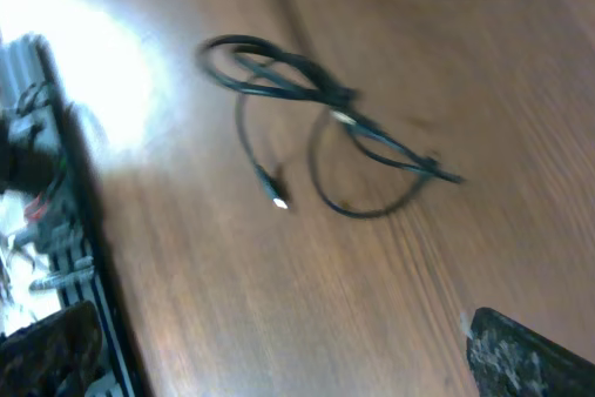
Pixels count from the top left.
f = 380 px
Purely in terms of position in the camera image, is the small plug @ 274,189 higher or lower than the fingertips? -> In the camera image, the small plug @ 274,189 appears higher than the fingertips.
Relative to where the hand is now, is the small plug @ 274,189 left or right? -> For alignment with the small plug @ 274,189, the direction of travel is left.
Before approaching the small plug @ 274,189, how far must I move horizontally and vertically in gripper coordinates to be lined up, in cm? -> In the gripper's own frame, pointing the fingers straight at the small plug @ 274,189 calls for a shift of 1.8 centimetres left and 11.6 centimetres down.
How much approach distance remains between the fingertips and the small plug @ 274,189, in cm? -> Along where the gripper points, the separation between its tips and the small plug @ 274,189 is 32.4 centimetres.
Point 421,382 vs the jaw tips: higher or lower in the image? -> Point 421,382 is lower in the image.
